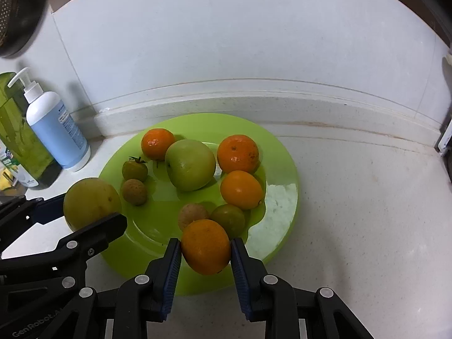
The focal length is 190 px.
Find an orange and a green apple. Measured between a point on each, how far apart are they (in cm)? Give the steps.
Orange: pixel (205, 243), depth: about 11.0 cm
Green apple: pixel (189, 160), depth: about 16.7 cm
Difference in the image plane: about 5.9 cm
Depth difference = 16.7 - 11.0 = 5.7 cm
Straight-line distance = sqrt(difference in the image plane^2 + depth difference^2) = sqrt(5.9^2 + 5.7^2) = 8.2 cm
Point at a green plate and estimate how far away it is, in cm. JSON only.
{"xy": [151, 221], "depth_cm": 18.5}
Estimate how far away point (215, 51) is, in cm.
19.0
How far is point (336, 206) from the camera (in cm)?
16.8
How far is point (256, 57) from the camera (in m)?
0.19
